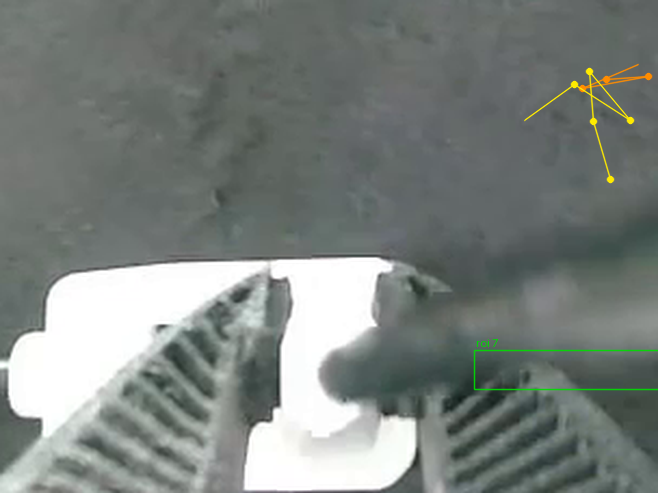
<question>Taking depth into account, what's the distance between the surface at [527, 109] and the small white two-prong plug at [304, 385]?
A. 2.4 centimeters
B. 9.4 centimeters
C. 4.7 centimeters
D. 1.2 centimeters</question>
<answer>C</answer>
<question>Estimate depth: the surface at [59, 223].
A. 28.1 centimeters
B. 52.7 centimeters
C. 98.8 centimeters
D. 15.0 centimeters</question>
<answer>D</answer>
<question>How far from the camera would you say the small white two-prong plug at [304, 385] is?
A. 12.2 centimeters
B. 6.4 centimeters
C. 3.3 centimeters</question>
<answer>A</answer>
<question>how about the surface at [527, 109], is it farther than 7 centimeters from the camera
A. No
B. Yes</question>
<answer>B</answer>
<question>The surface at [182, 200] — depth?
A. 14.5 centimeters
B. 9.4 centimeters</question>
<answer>A</answer>
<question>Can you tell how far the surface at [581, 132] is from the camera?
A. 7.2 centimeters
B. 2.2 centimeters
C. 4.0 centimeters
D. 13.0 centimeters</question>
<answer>D</answer>
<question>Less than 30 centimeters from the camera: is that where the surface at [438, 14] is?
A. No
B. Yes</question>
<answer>B</answer>
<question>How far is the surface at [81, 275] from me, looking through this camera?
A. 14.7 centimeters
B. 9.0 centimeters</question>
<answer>A</answer>
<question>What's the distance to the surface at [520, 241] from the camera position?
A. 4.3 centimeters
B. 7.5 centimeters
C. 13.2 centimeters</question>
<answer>C</answer>
